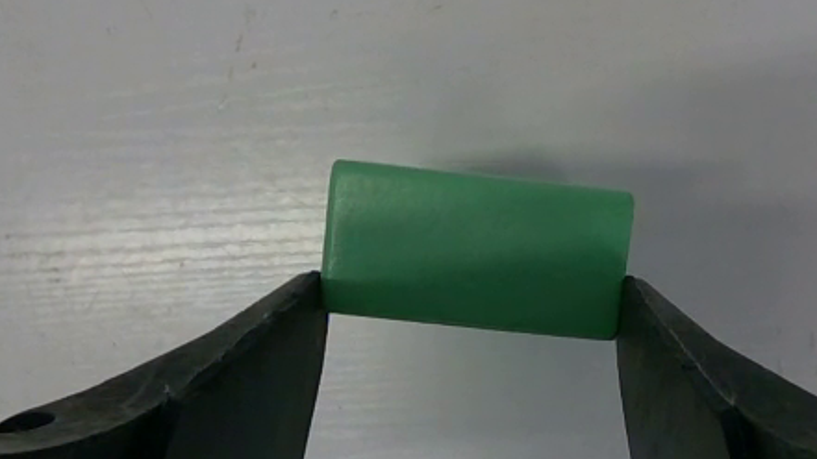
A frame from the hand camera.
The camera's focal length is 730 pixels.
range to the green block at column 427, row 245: 14.1 cm.
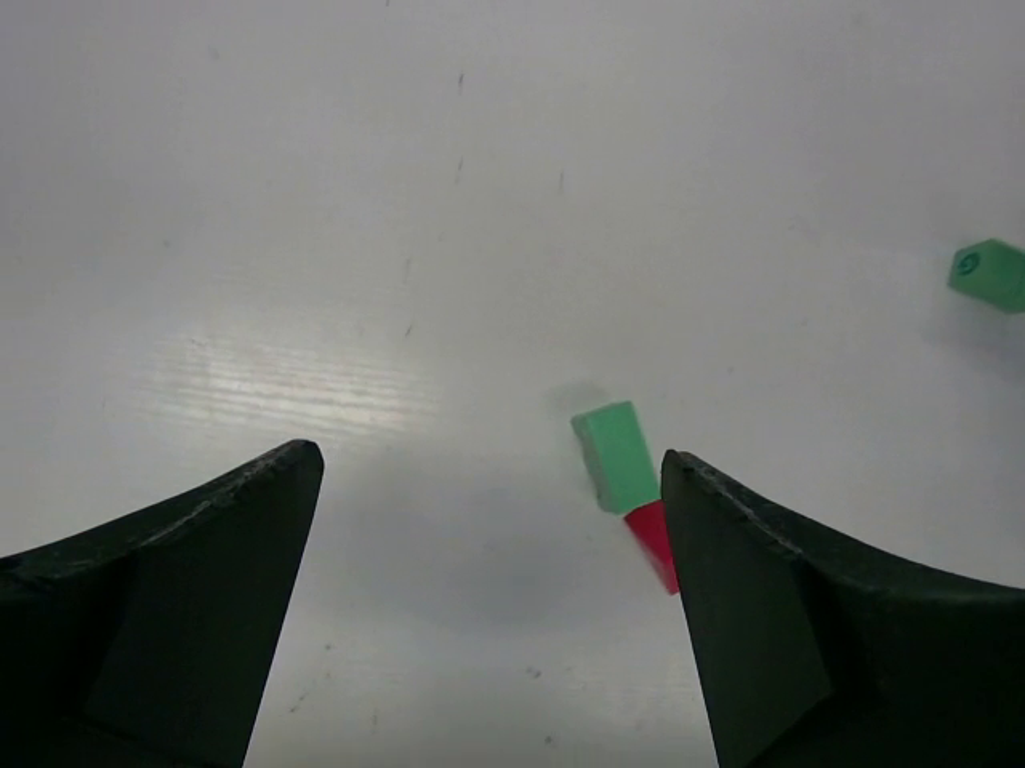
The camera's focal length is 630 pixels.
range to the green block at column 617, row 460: 35.4 cm.
